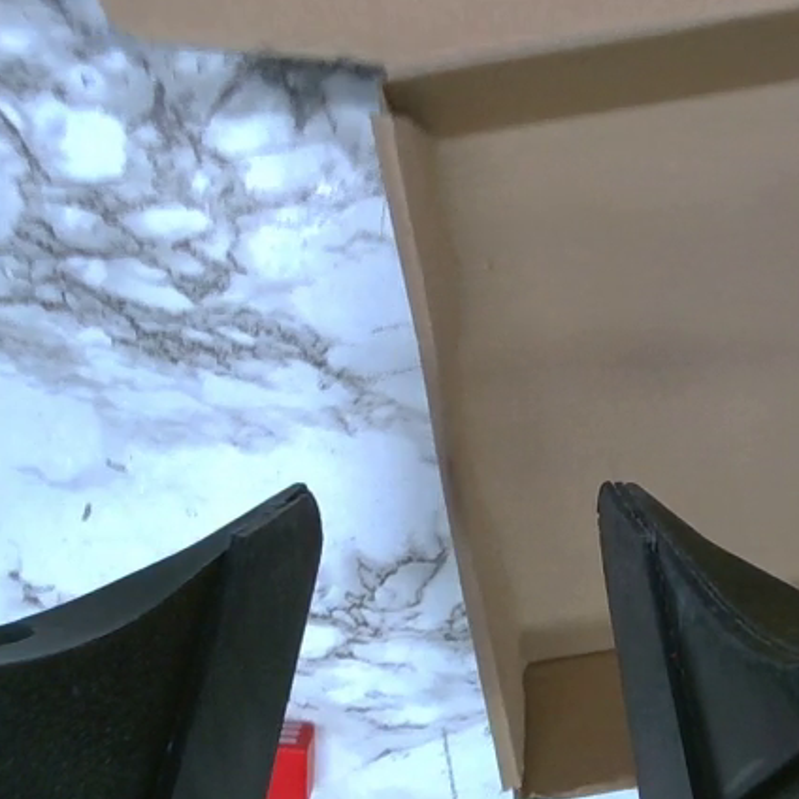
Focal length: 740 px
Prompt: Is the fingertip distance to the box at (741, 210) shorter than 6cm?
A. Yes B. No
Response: B

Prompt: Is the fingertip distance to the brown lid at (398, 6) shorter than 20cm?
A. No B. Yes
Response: B

